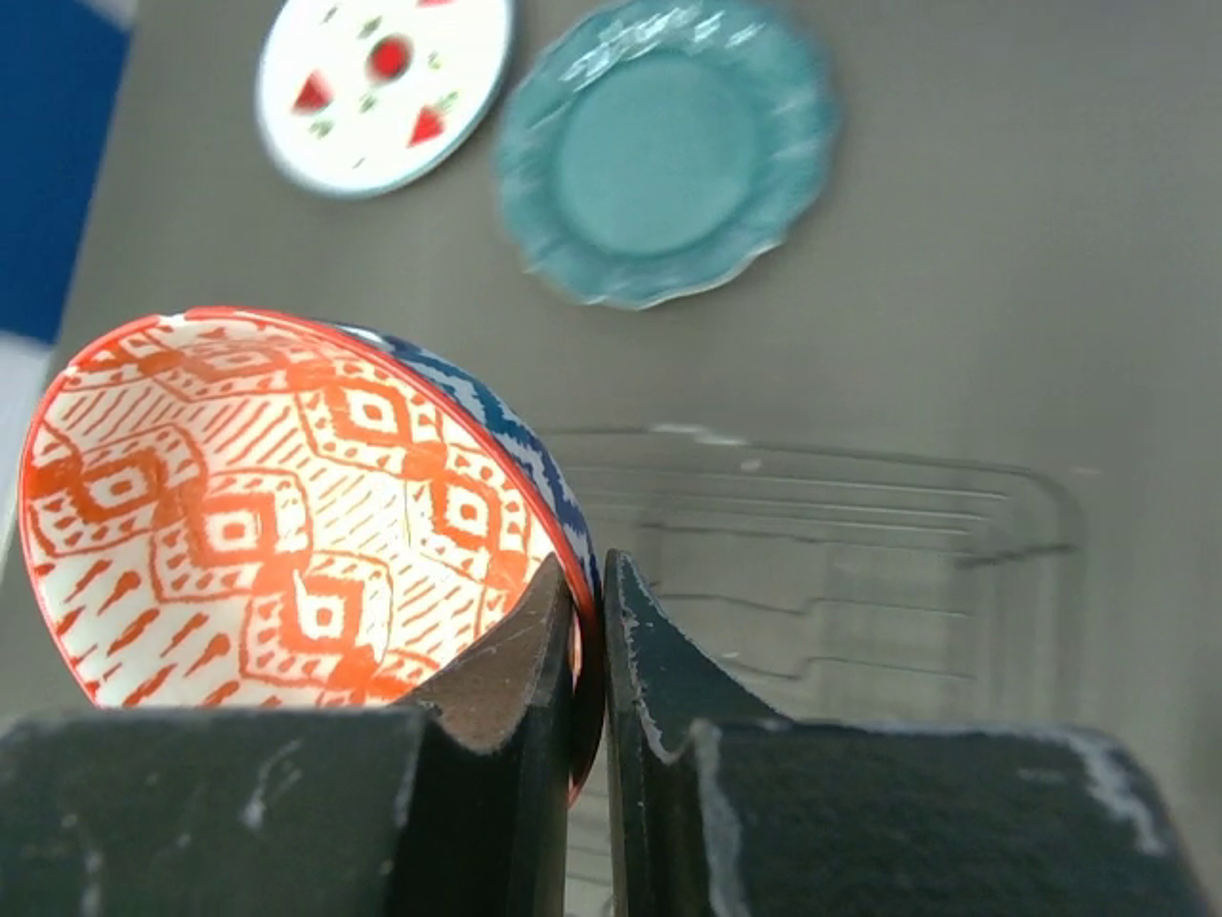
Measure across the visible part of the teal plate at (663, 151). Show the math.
True size ≈ 20.6 cm
Edge pixels: (497, 154), (829, 154)
Apparent size = 829 − 497 = 332 px
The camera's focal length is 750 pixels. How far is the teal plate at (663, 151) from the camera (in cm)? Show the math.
Depth = focal length × true size / apparent size = 750 × 20.6 / 332 = 46.5 cm
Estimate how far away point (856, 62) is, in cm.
43.6
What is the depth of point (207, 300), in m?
0.572
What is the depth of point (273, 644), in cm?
17.4
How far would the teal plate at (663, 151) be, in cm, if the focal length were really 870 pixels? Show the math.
Depth = focal length × true size / apparent size = 870 × 20.6 / 332 = 54.0 cm
